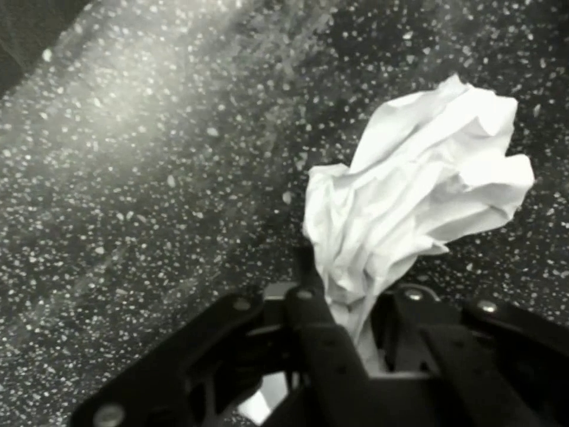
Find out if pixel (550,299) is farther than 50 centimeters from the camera no
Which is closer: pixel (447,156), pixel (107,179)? pixel (447,156)
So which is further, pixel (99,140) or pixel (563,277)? pixel (563,277)
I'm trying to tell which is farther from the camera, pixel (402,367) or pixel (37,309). pixel (37,309)
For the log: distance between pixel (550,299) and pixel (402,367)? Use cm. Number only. 11.3
